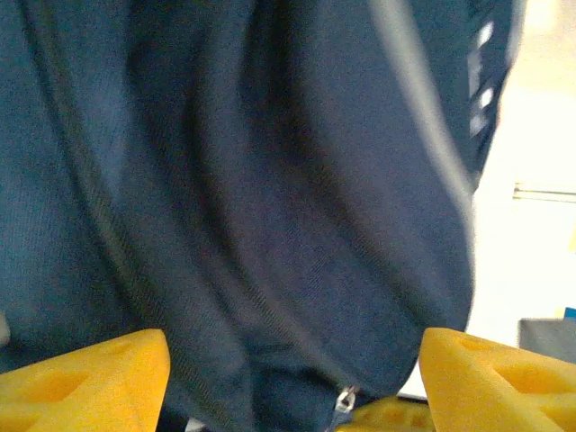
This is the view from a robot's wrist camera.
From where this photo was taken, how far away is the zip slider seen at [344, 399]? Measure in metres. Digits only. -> 0.176
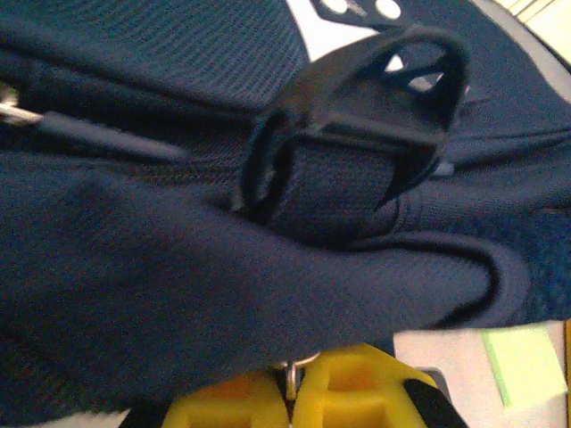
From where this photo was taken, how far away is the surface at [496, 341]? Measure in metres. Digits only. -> 0.238
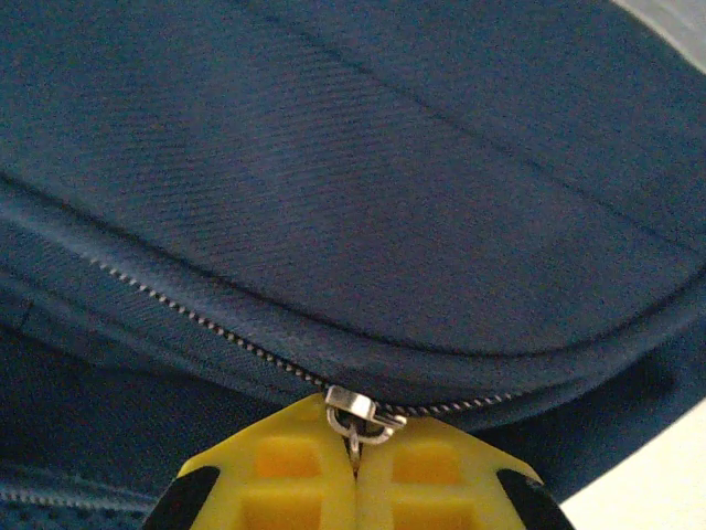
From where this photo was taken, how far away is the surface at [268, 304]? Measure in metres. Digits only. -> 0.070
